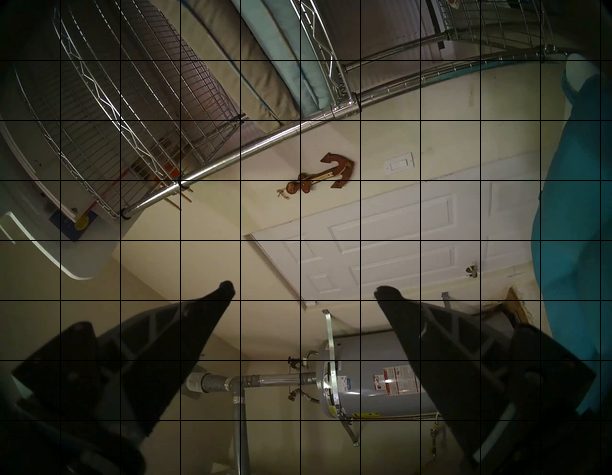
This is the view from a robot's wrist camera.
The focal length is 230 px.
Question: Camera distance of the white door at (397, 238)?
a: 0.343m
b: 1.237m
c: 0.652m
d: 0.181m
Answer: b

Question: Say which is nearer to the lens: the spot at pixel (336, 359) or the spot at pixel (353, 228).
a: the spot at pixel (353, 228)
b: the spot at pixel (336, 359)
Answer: a

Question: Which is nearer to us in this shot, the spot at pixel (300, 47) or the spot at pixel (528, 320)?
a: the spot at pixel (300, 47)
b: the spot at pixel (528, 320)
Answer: a

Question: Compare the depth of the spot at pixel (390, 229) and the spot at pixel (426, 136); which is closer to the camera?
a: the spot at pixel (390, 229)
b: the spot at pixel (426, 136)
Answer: b

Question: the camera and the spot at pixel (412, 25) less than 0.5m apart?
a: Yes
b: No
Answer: b

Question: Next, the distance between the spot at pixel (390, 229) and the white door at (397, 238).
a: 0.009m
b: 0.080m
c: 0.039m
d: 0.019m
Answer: b

